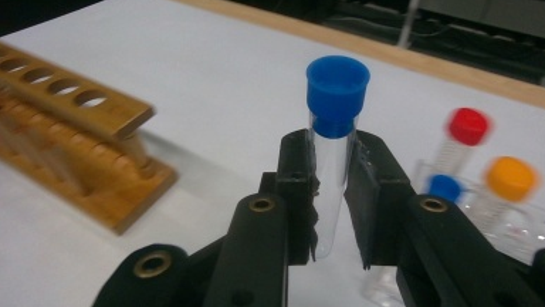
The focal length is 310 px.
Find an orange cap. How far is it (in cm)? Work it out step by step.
Pixel: (510, 178)
Edges: (499, 197), (522, 162)
Span in pixels = √((522 − 499)² + (197 − 162)²) = 42 px
Physical span ≈ 2.1 cm
Depth = focal length × physical span / span in pixels = 310 × 2.1 / 42 = 15.5 cm
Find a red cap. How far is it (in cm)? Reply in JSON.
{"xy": [466, 125], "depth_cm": 16.2}
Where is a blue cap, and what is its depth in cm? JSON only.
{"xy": [443, 186], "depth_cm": 14.4}
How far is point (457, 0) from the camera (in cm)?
151.3
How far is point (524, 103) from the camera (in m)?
0.426
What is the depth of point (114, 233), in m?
0.242
